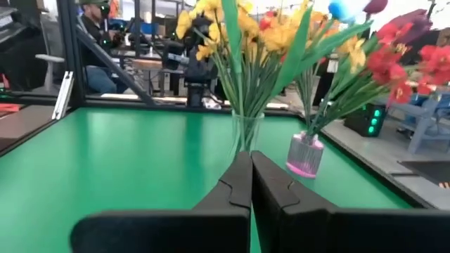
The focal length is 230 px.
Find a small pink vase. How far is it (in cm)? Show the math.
Position in the image: (306, 148)
Edges: (289, 151), (321, 158)
Size in the image = sqrt((321 - 289)^2 + (158 - 151)^2) = 33 px
Actual size: about 6.6 cm
Depth = focal length * actual size / size in the image = 230 * 6.6 / 33 = 46.0 cm
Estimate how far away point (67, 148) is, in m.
0.46
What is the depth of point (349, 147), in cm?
58.0
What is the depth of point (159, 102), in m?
0.73
